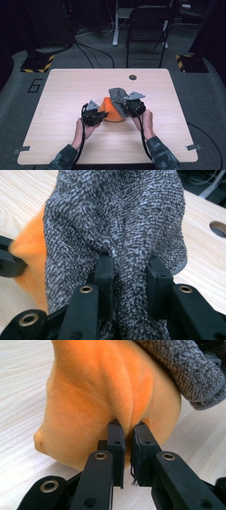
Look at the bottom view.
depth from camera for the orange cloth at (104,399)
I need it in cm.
9.2 cm.
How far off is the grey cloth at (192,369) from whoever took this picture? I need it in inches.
Looks like 4.8 in.
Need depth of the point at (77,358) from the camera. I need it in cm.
8.1 cm, roughly.
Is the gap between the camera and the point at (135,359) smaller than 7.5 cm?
No.
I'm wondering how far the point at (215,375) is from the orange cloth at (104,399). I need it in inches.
Close to 3.6 in.
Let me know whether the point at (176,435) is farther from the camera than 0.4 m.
No.
